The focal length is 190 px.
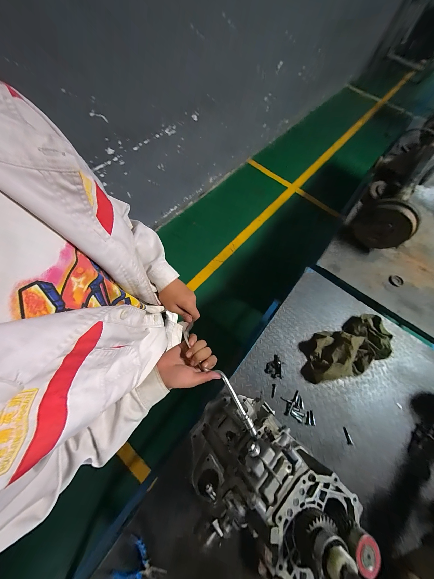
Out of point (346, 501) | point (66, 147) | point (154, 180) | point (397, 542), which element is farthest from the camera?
point (154, 180)

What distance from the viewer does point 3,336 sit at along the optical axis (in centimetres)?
14.6

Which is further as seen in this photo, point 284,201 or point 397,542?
point 284,201

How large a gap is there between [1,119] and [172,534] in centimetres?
113.4

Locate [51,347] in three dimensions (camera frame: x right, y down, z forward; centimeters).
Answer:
(-14.6, 5.1, 16.5)

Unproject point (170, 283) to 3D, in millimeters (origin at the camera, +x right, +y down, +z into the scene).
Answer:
(-119, -15, 480)

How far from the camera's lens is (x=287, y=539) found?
0.34 meters

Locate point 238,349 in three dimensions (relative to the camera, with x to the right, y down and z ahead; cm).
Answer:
(15.6, 43.7, 135.6)

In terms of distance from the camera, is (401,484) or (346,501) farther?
(401,484)

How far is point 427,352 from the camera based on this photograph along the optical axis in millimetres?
869

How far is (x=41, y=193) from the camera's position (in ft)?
0.63

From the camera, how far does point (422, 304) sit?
959mm

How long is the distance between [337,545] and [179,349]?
0.41 m

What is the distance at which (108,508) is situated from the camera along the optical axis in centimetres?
109.8

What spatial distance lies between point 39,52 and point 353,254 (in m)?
1.72

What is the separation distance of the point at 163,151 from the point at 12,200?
150.7 centimetres

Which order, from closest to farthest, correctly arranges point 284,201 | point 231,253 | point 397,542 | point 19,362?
1. point 19,362
2. point 397,542
3. point 231,253
4. point 284,201

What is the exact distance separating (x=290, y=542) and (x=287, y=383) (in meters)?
0.48

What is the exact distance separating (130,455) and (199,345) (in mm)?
1396

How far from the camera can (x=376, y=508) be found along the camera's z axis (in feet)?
2.21

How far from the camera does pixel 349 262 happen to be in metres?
1.04

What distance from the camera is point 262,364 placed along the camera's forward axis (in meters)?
0.81
